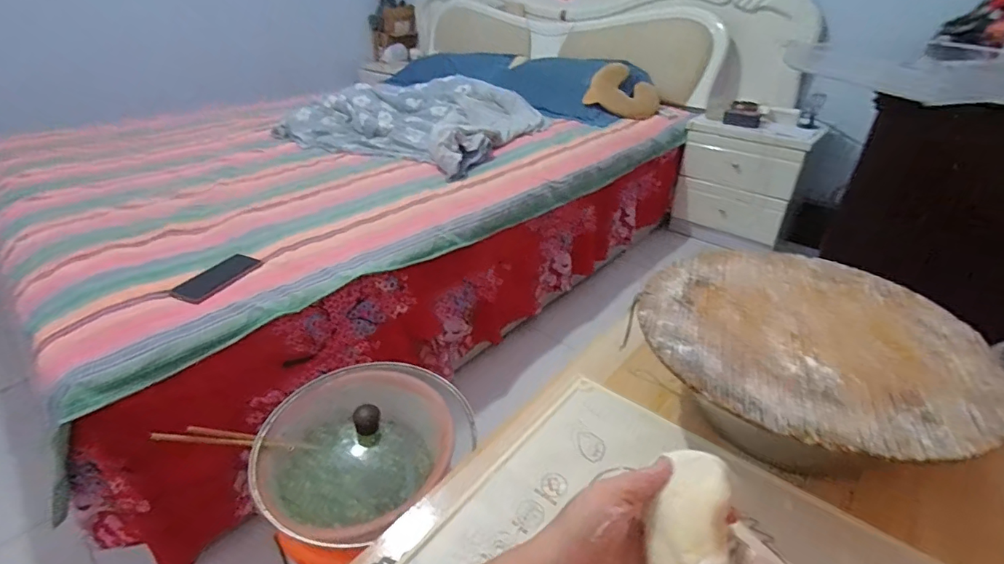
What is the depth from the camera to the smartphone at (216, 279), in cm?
95.9
